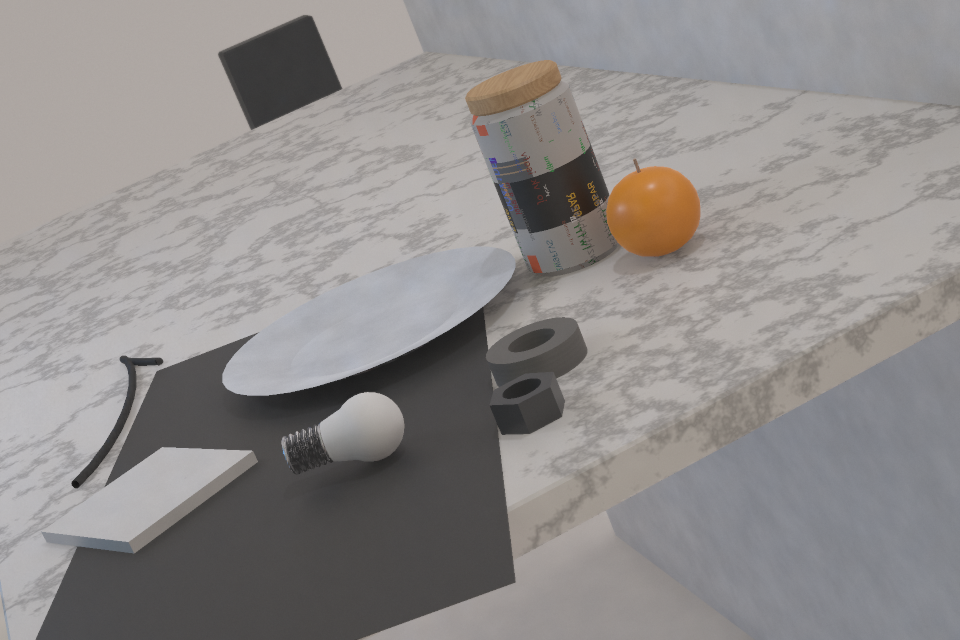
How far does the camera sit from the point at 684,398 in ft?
2.984

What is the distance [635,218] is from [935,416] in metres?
0.495

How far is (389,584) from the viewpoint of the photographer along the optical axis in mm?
832

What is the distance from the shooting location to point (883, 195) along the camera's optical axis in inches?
43.08

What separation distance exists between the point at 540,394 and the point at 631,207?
0.227 m

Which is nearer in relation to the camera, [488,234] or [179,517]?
[179,517]

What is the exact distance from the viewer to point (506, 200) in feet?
3.900

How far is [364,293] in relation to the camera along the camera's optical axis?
1307 mm

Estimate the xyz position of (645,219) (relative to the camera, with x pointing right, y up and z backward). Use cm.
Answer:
(11.4, 6.9, -111.8)

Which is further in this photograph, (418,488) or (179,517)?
(179,517)

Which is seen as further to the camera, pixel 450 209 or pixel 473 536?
pixel 450 209

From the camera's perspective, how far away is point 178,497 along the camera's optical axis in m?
1.041

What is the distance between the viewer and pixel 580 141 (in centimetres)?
117.4

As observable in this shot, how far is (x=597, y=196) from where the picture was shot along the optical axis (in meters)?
1.184

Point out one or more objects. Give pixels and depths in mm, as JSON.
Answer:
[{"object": "nut", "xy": [527, 403], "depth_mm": 941}, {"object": "tile", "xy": [149, 498], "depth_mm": 1060}]

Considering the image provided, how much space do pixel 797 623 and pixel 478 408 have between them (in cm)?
119.2

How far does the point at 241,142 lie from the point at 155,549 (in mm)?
1374

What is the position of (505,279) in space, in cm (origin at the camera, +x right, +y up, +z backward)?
(1.9, 3.0, -117.9)
